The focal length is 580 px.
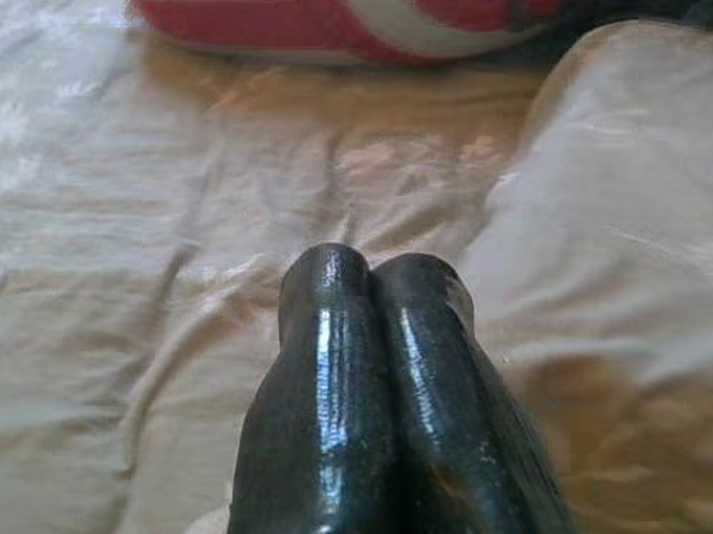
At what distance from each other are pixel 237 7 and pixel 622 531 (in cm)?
64.3

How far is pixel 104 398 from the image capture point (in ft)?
1.213

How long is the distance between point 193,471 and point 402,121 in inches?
18.03

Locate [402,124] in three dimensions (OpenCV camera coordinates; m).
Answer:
(0.052, -0.165, 0.653)

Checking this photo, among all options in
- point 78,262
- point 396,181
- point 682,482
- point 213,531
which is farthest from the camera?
point 396,181

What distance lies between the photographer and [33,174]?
0.542m

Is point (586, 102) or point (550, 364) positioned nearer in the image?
point (550, 364)

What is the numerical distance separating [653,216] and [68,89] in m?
0.649

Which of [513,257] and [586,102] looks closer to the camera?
[513,257]

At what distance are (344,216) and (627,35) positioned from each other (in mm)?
374

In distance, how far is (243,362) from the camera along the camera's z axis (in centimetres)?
39.8

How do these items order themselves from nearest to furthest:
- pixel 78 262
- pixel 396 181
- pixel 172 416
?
pixel 172 416 → pixel 78 262 → pixel 396 181

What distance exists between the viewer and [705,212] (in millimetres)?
376

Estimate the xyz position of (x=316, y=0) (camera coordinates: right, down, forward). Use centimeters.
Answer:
(-4.7, -31.0, 64.4)

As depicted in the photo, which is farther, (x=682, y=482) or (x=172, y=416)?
(x=172, y=416)

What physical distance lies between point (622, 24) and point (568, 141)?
256mm

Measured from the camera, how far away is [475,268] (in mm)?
366

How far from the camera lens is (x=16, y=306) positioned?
0.419 meters

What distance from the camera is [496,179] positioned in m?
0.589

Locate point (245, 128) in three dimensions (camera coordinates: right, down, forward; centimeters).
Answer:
(-12.6, -15.6, 62.8)

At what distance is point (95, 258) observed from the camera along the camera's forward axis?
46.2 cm

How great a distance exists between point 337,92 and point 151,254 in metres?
0.342

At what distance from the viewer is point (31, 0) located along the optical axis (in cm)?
85.7
